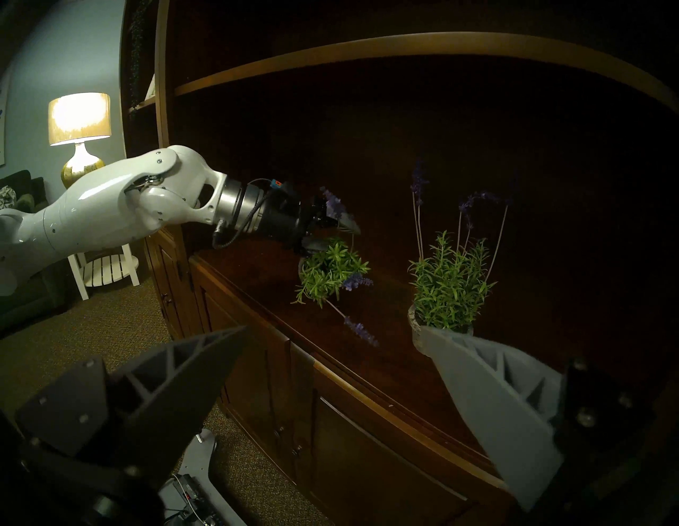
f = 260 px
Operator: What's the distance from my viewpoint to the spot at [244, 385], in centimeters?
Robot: Roughly 67.3 centimeters
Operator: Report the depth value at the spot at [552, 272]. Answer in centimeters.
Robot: Roughly 39.0 centimeters
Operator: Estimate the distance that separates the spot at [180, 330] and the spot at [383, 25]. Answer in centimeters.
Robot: Roughly 121.4 centimeters
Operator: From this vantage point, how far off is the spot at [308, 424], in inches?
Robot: Roughly 18.8 inches
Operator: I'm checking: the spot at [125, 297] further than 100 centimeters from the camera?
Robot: Yep
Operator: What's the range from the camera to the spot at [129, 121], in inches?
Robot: Roughly 33.0 inches
